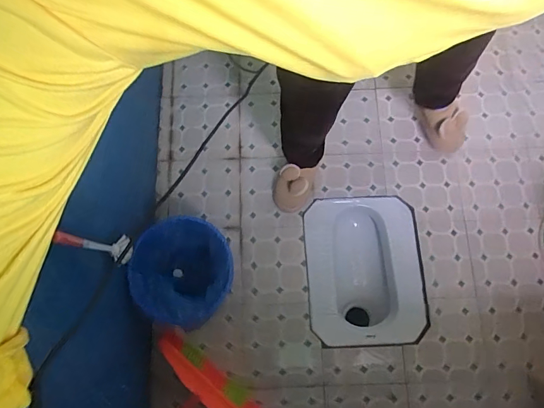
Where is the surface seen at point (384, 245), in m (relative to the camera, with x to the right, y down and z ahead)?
(0.360, 0.133, 1.225)

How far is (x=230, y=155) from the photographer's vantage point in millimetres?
1276

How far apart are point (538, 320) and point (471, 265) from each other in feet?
0.774

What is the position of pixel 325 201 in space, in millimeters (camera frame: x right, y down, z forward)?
(174, -9, 1233)

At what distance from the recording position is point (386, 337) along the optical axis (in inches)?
45.27

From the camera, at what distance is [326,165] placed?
4.101 feet

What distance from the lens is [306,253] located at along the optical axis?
119.4 centimetres

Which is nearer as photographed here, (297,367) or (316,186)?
(297,367)

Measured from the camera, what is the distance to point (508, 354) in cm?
110.0

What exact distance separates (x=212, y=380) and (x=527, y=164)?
117.8 cm

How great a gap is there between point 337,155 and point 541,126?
2.201ft

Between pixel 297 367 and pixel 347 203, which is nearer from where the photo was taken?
pixel 297 367

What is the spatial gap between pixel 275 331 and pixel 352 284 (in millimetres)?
307

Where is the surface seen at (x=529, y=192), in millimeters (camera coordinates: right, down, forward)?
(806, -37, 1208)

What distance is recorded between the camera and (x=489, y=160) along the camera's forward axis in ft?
4.085

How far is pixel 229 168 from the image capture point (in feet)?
4.151

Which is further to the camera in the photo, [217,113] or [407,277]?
[217,113]

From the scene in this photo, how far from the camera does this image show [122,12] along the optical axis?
19.0 centimetres

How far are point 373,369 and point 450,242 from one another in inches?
17.82

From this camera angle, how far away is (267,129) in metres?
1.294

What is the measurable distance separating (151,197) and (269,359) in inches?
24.70
